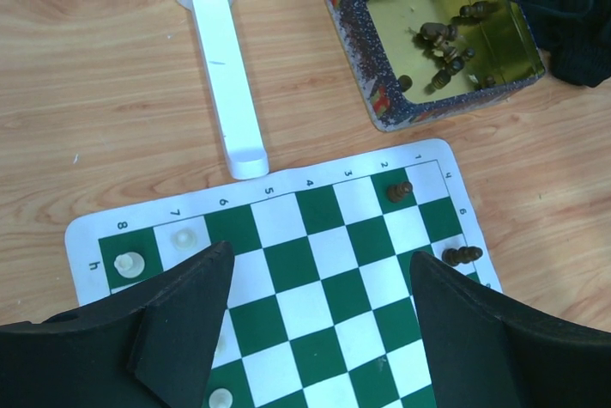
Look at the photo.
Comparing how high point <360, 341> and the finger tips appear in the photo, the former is lower.
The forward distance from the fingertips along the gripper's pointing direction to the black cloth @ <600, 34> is 30.6 cm.
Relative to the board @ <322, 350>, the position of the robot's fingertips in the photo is higher.
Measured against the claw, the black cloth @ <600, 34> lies right.
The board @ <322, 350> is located 16.7 cm from the end effector's fingertips.
